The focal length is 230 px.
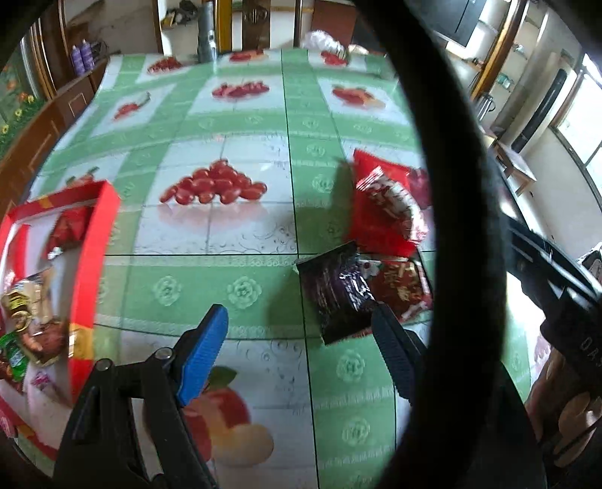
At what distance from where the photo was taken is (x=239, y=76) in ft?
1.03

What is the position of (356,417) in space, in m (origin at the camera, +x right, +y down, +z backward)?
(0.038, 0.111, -0.119)

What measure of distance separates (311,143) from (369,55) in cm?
40.3

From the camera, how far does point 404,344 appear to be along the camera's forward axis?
3.05 inches

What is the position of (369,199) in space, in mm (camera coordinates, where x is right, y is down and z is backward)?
(55, -38, -171)

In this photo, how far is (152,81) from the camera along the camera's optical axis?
0.31 m

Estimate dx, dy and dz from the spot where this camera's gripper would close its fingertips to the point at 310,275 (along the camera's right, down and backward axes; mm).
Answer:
(8, -16, -24)

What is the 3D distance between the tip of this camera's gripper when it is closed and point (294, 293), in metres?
0.03

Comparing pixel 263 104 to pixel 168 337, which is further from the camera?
pixel 263 104

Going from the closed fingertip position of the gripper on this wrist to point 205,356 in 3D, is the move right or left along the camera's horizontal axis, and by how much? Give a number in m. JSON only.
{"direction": "left", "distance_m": 0.039}

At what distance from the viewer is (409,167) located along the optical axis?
0.766 feet

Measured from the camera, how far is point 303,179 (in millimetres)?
203

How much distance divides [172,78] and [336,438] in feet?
1.88

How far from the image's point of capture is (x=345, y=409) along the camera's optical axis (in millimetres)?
122

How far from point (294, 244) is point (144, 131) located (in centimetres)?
25.4

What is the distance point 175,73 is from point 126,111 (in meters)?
0.15

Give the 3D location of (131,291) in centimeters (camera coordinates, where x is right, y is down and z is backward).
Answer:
(-12.6, 3.3, -13.9)

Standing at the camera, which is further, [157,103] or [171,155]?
[157,103]

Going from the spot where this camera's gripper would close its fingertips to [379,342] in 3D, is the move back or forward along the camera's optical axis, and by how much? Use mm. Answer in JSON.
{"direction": "back", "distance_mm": 29}

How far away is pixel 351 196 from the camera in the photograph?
20.0cm

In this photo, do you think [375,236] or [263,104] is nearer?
[375,236]

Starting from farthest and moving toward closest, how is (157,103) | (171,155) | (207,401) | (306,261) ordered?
1. (157,103)
2. (171,155)
3. (306,261)
4. (207,401)

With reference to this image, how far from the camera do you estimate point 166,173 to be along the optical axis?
192mm

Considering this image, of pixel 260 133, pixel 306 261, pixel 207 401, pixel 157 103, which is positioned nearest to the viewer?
pixel 207 401

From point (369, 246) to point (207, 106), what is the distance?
276mm

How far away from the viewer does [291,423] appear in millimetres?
115

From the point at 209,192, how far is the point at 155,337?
0.413ft
